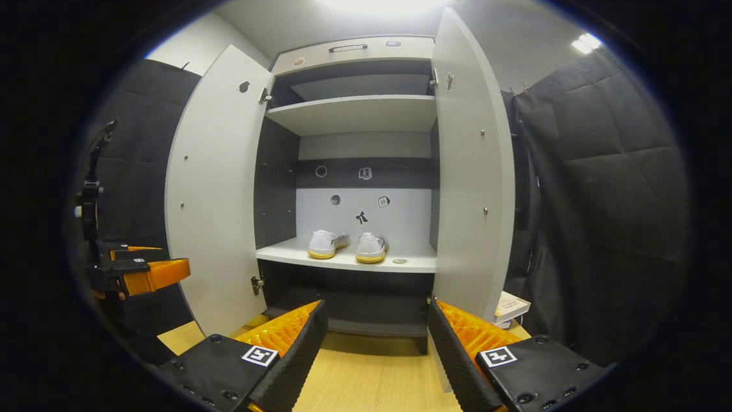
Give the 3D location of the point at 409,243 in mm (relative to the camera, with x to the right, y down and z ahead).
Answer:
(144, 142, 670)

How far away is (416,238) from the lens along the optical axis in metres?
0.681

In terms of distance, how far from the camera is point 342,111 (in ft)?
1.728

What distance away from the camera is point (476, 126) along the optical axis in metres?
0.198

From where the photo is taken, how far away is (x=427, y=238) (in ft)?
2.216

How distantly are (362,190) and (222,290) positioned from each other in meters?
0.548

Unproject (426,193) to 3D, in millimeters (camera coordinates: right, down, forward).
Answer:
(203, -48, 672)

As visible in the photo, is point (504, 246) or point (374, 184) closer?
point (504, 246)

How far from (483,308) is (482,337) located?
97 mm

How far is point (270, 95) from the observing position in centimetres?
47.1

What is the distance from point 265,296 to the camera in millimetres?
477

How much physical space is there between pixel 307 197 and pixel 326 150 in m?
0.207

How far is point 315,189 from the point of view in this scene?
2.389 feet

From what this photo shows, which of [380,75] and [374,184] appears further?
[374,184]

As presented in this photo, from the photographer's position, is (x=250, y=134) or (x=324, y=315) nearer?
(x=324, y=315)

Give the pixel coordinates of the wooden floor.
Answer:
[371, 381]

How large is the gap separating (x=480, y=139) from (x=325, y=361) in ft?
1.962

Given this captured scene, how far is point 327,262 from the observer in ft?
1.449
